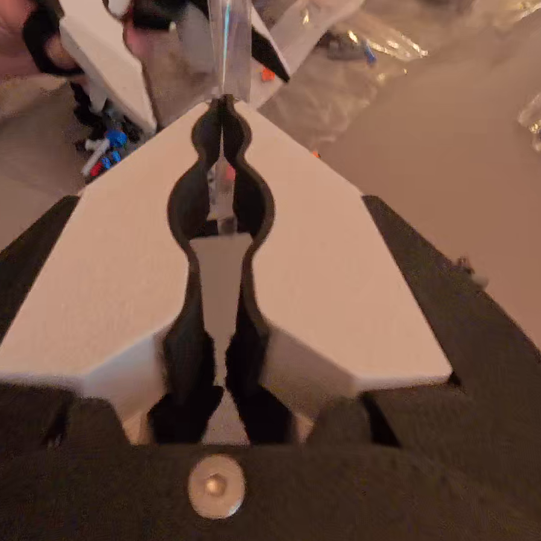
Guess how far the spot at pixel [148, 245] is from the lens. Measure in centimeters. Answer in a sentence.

The distance from the camera to the spot at pixel [148, 245] is 8.3 cm.

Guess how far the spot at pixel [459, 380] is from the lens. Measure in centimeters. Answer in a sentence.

The distance from the camera to the spot at pixel [459, 380] is 7.2 cm.

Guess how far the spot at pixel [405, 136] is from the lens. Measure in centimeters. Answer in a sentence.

The distance from the camera to the spot at pixel [405, 136] is 31.6 cm.

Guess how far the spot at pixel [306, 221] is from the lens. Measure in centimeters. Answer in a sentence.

The distance from the camera to the spot at pixel [306, 221] is 9.0 cm.

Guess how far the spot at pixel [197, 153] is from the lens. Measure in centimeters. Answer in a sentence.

The distance from the camera to the spot at pixel [197, 153] is 10.5 cm.

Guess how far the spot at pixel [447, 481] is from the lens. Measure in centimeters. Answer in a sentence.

The distance from the camera to the spot at pixel [447, 481] is 5.9 cm.

